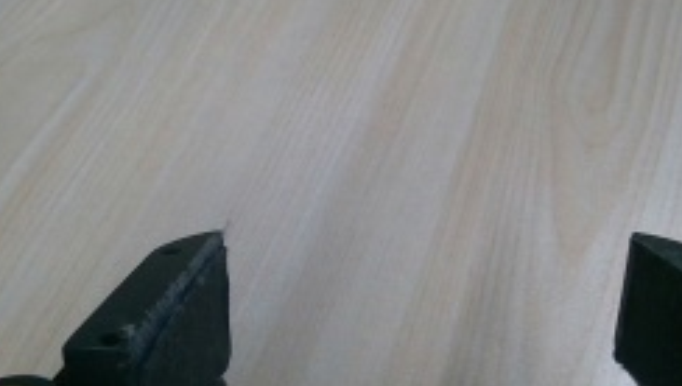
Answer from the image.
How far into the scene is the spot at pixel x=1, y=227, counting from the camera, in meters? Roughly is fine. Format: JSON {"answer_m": 0.17}
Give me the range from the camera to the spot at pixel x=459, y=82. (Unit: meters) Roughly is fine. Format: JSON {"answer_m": 0.19}
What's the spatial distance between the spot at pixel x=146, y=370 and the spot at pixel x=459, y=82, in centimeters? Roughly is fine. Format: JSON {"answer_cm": 15}
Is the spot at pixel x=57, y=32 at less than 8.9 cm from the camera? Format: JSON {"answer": false}
